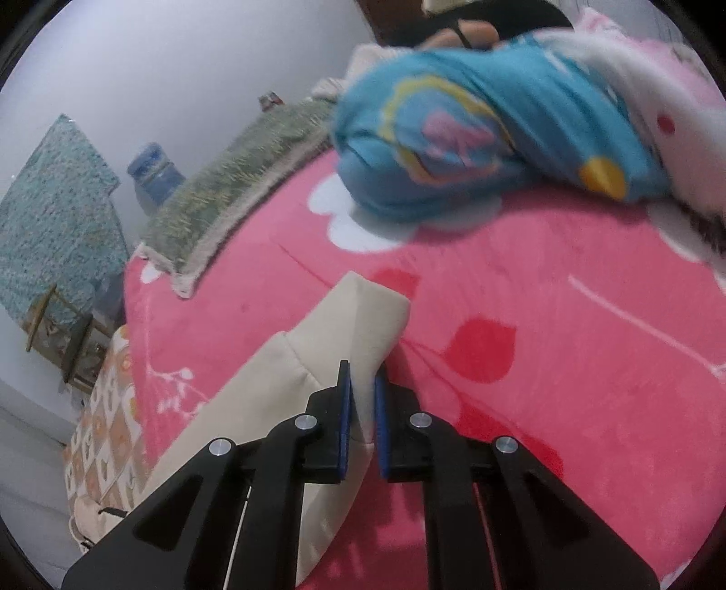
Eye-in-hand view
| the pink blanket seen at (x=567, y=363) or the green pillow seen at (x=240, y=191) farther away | the green pillow |
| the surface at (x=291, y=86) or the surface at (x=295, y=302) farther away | the surface at (x=291, y=86) |
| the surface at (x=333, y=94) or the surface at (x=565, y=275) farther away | the surface at (x=333, y=94) |
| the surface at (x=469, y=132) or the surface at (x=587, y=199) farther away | the surface at (x=587, y=199) |
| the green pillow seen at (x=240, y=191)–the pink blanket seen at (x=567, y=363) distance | 447 millimetres |
